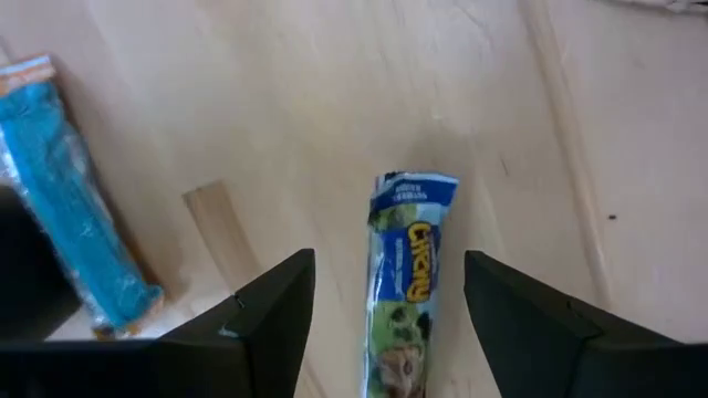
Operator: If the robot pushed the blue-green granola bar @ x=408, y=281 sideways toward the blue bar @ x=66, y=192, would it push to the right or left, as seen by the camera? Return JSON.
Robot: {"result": "left"}
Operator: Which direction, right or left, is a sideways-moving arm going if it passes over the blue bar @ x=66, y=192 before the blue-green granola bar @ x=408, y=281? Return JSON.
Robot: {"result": "right"}
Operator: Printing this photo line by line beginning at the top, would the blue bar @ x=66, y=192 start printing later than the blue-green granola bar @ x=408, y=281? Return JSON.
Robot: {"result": "no"}
